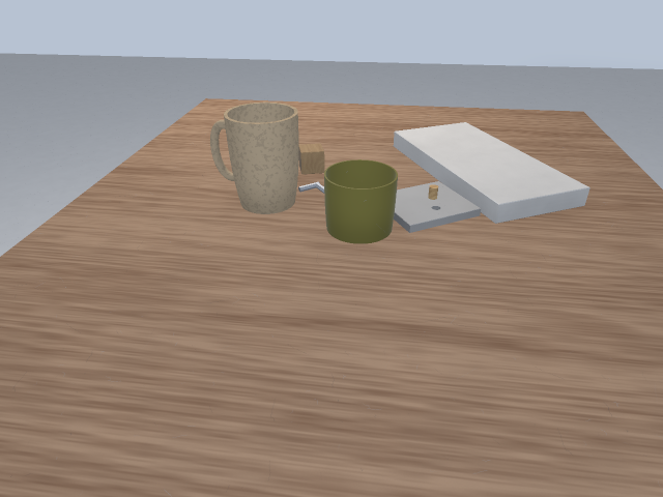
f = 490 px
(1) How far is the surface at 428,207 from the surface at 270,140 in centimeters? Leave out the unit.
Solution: 19
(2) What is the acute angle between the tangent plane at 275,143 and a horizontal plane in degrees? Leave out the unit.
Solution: 89
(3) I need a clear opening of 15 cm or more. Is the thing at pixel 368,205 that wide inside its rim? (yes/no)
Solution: no
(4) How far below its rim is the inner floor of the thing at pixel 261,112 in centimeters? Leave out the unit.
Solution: 11
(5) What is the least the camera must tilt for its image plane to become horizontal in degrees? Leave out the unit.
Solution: 58
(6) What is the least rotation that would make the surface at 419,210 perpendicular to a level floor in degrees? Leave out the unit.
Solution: 90
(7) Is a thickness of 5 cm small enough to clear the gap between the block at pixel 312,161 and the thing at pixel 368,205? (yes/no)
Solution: yes
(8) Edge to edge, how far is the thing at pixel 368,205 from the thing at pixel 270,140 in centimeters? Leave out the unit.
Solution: 5
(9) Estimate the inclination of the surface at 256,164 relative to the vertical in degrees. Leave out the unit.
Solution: 2
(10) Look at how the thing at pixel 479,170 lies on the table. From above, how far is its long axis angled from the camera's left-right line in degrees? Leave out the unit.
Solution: 70
